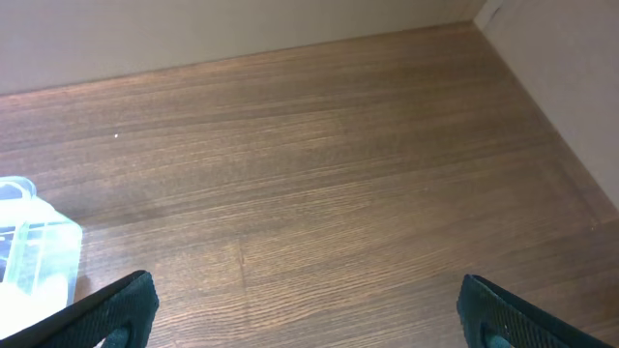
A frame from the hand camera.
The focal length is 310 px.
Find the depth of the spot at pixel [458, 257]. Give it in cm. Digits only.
36.7

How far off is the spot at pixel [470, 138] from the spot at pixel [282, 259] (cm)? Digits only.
31.3

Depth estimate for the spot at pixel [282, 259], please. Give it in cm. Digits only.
35.3

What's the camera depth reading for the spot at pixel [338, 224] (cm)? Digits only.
37.5

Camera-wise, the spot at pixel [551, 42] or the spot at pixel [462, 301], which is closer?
spot at pixel [462, 301]

